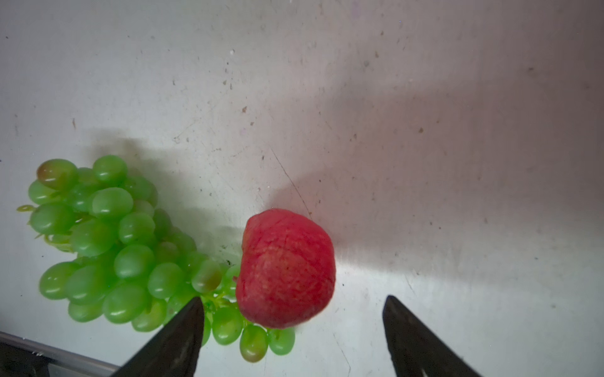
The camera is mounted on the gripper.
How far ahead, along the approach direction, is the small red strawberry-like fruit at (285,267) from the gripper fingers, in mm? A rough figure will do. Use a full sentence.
The along-axis distance from the fingertips to the small red strawberry-like fruit at (285,267) works out to 5 mm.
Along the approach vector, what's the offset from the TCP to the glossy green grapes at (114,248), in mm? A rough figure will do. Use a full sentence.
The approach depth from the fingertips to the glossy green grapes at (114,248) is about 33 mm.
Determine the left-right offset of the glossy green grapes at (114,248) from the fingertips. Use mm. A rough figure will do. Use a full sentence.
I need to move sideways to line up with the glossy green grapes at (114,248), and the move is 100 mm left.
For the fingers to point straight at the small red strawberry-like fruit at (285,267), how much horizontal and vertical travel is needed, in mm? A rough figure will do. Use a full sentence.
In the plane normal to the approach direction, the tool must move to align with the small red strawberry-like fruit at (285,267) by 1 mm left and 18 mm up.
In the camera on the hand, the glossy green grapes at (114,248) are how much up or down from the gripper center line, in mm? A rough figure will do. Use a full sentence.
Aligning the fingers with the glossy green grapes at (114,248), as seen in the wrist camera, takes a vertical move of 3 mm up.
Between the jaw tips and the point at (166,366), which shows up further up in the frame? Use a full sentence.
In the frame, the jaw tips appear further up.
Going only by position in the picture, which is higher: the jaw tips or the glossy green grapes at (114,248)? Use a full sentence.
The glossy green grapes at (114,248) is higher in the picture.
